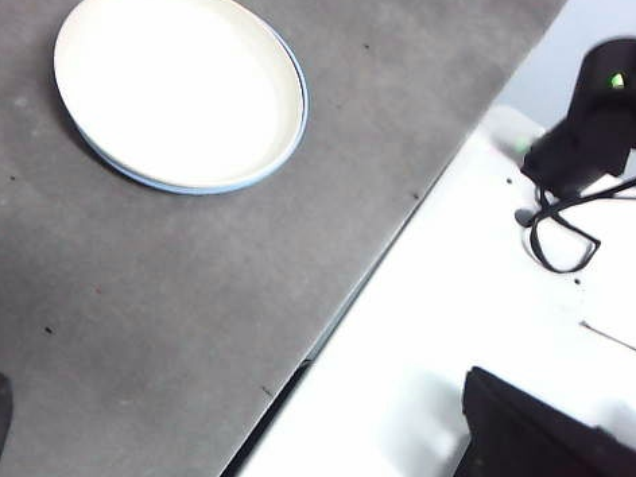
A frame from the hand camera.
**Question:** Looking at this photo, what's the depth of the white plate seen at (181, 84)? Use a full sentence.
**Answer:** The white plate seen at (181, 84) sits 52.1 cm from the camera.

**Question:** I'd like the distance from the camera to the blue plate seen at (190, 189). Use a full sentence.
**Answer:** From the viewpoint of this photo, the blue plate seen at (190, 189) is 47.4 cm away.

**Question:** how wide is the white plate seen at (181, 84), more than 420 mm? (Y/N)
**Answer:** N

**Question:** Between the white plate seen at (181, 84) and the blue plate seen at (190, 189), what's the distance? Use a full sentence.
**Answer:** As the crow flies, the white plate seen at (181, 84) to the blue plate seen at (190, 189) is 10.5 cm.

